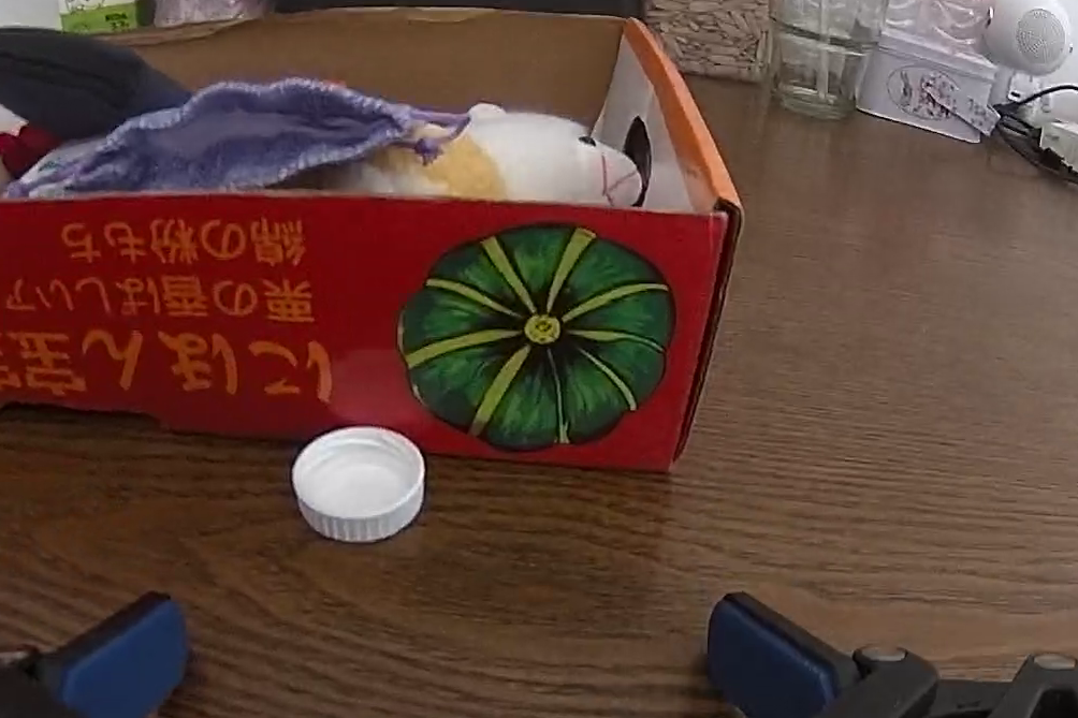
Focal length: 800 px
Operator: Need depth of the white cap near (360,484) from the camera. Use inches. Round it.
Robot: 7
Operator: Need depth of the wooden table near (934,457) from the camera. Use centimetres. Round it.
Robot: 20
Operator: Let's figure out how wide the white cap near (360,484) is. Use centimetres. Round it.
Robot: 3
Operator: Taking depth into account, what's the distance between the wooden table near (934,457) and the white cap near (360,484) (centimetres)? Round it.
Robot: 16
